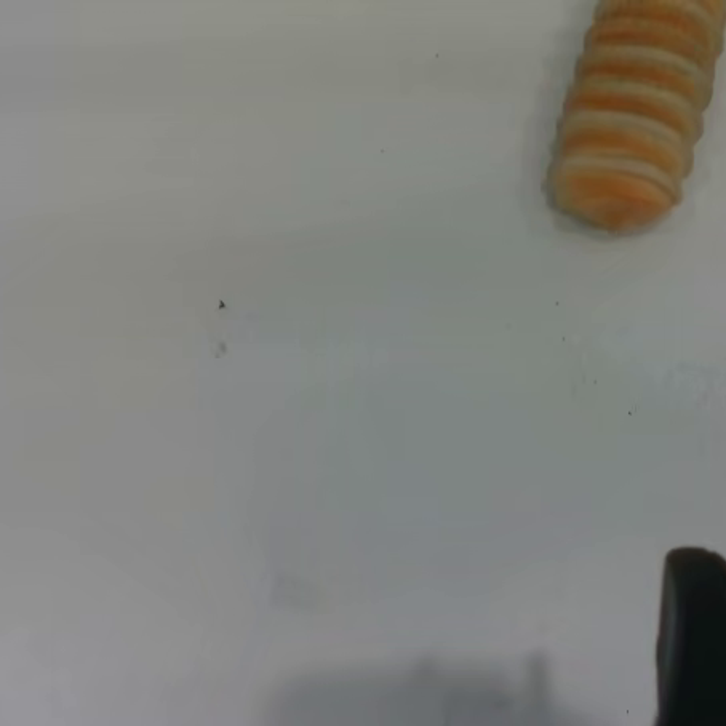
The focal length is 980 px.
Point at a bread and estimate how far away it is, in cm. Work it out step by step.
Location: (637, 104)
Endpoints: (568, 90), (703, 125)
Size in pixels = √((703 - 568)² + (125 - 90)²) = 139 px
Physical size ≈ 6.5 cm
Depth = focal length · physical size / size in pixels = 980 · 6.5 / 139 = 45.8 cm
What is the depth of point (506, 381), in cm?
44.6
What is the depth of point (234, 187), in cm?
46.7
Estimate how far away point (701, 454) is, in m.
0.441
